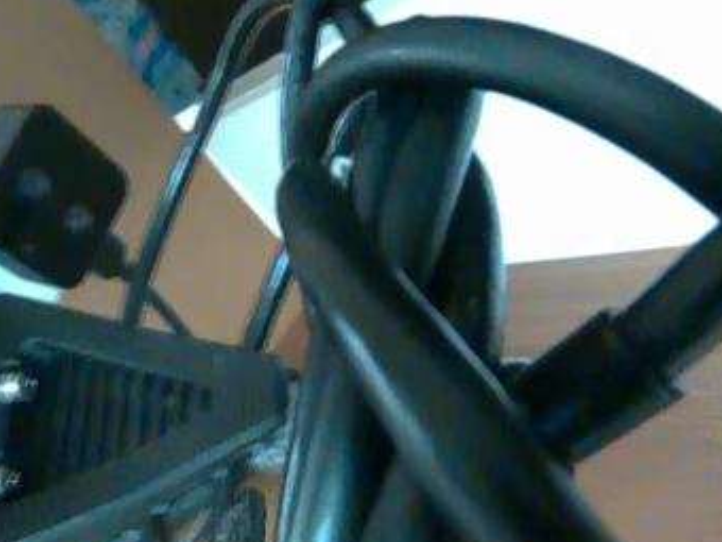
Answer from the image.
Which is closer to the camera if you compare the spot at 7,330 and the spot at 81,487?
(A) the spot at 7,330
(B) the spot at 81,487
B

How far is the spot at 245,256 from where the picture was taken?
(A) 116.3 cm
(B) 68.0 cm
A

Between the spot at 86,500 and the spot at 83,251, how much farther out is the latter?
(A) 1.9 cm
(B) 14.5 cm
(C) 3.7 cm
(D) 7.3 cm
D

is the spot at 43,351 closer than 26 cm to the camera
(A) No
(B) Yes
B

